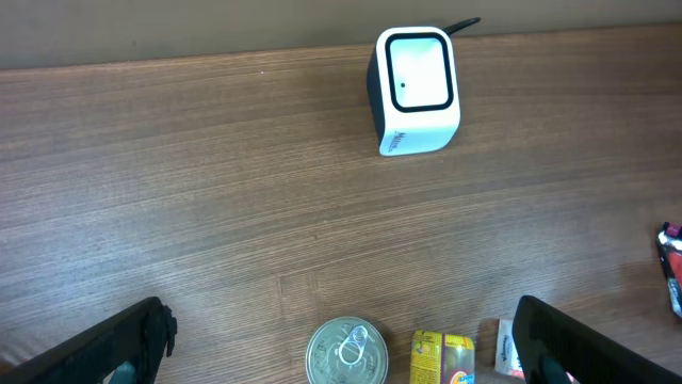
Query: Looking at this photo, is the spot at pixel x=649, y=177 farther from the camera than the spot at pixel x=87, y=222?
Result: Yep
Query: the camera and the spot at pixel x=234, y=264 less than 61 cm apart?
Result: Yep
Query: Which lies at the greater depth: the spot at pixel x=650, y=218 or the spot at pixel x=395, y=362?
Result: The spot at pixel x=650, y=218
